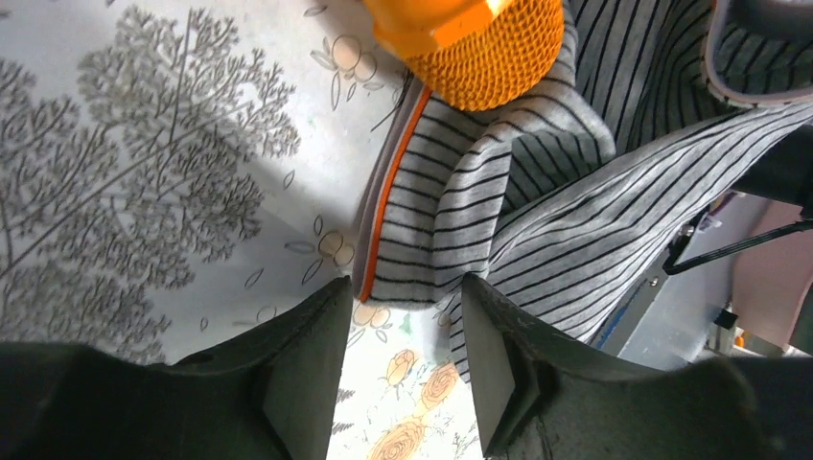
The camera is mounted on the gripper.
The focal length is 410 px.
In the left-right direction, the floral-print table cover seen at (x=196, y=110) is displaced from the claw by 0.05 m to the left.
From the viewpoint of this photo, the floral-print table cover seen at (x=196, y=110) is 0.10 m away.
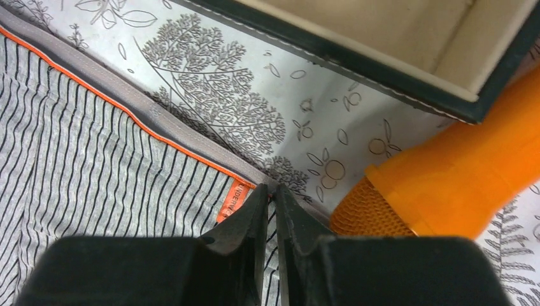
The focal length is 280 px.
In the left-right direction, the light grey pinstriped cloth underwear seen at (x=96, y=180) is displaced from the claw by 0.11 m to the left.
From the viewpoint of this photo, the light grey pinstriped cloth underwear seen at (x=96, y=180) is 0.17 m away.
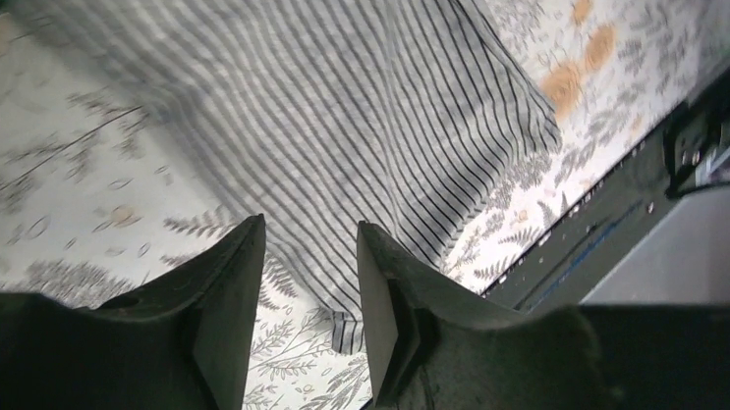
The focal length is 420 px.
From the viewpoint of this photo, the light grey pinstriped cloth underwear seen at (x=308, y=52) is 0.20 m away.
